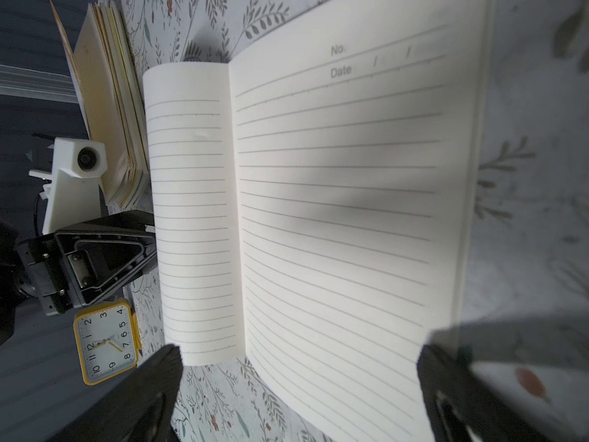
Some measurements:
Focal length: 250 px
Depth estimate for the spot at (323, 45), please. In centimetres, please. 10.9 cm.
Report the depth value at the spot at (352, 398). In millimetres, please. 128 mm.
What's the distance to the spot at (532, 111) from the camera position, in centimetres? 6.5 cm.
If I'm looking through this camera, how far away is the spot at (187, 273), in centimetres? 18.0 cm.
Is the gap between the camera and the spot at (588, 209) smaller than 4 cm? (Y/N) N.
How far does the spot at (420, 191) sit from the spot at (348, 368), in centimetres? 9.1 cm.
